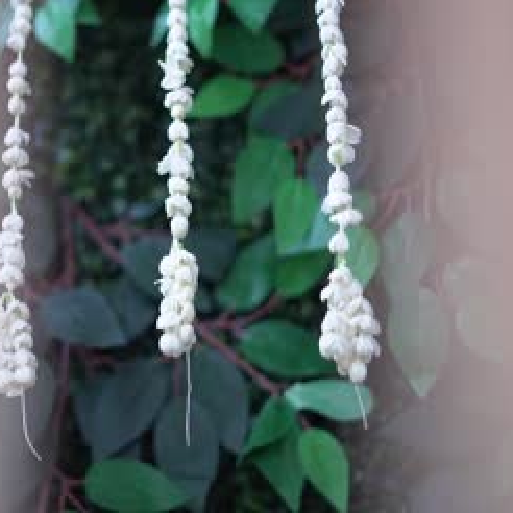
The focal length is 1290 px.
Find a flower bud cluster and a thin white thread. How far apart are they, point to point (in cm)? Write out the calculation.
Flower bud cluster: pixel (349, 326), depth: about 59.9 cm
Thin white thread: pixel (188, 397), depth: about 65.6 cm
Gap across the image: about 8.5 cm
Depth gap = 65.6 - 59.9 = 5.7 cm
Total distance = sqrt(gap across the image^2 + depth gap^2) = sqrt(8.5^2 + 5.7^2) = 10.2 cm
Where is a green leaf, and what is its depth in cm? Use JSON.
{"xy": [418, 336], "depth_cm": 66.2}
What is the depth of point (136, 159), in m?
0.736
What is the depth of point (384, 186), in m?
0.690
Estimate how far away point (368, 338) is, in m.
0.600
